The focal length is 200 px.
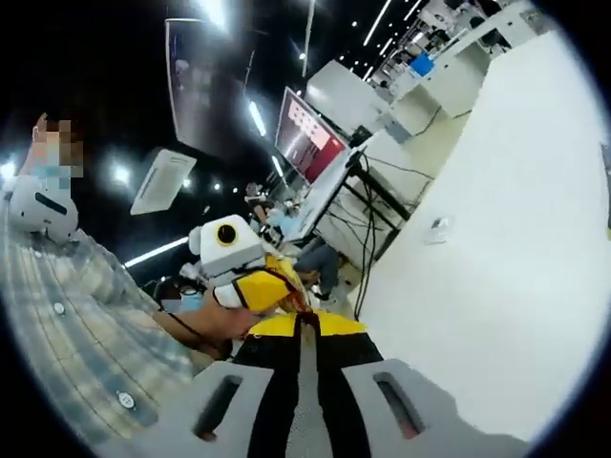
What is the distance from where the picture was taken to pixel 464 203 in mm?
271

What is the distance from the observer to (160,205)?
2.39 metres

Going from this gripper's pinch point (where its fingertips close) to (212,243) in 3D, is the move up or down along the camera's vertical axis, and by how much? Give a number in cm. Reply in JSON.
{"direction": "up", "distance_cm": 3.4}

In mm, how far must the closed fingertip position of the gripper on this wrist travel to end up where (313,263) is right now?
1446

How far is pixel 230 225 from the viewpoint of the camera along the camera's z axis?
0.23 m

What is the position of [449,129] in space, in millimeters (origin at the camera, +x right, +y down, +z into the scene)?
(1964, -1333, 2048)

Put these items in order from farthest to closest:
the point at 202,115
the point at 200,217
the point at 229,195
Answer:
the point at 229,195, the point at 200,217, the point at 202,115

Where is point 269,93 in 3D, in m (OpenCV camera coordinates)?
(-0.793, -2.793, 3.582)

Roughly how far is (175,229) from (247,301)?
4602 millimetres

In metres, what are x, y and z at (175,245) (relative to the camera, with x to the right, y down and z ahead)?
(-3.053, 0.467, 3.950)

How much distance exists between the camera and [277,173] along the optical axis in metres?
5.45

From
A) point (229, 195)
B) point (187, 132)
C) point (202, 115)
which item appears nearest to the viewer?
point (202, 115)

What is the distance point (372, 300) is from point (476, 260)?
201 mm

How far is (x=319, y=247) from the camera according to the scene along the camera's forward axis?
1.64 m

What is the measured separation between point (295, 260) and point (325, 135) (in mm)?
1248

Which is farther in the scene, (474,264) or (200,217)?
(200,217)

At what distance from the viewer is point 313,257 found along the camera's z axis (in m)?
1.57

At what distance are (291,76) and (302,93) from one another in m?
0.80

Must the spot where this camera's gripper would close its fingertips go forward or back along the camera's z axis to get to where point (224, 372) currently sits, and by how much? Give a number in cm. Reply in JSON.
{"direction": "back", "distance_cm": 7.1}

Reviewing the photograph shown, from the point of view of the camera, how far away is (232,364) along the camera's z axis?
6.2 centimetres

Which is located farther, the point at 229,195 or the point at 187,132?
the point at 229,195

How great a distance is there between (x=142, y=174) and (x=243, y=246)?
2.42 m

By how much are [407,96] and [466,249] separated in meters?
3.69

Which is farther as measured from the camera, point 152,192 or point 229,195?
point 229,195

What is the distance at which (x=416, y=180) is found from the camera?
6.145 ft

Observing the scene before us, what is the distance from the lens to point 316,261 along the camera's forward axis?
5.124 ft

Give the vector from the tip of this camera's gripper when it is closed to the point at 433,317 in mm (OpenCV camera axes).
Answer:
(151, 62, 74)
